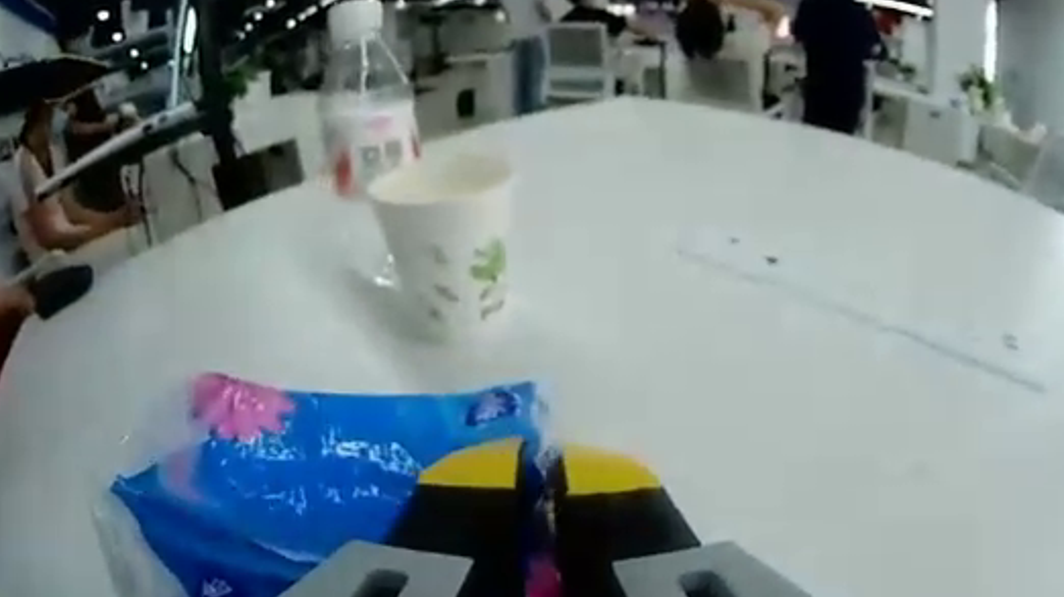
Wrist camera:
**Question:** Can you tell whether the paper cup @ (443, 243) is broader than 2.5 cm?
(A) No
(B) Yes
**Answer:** B

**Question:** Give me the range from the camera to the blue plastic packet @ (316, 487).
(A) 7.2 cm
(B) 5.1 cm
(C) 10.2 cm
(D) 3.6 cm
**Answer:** C

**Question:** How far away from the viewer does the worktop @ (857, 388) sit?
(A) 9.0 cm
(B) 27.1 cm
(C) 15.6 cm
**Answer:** C

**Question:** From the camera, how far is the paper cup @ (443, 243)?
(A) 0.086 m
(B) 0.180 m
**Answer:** B

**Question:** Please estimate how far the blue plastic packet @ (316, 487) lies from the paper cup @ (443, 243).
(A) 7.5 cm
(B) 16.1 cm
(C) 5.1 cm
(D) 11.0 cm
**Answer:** D

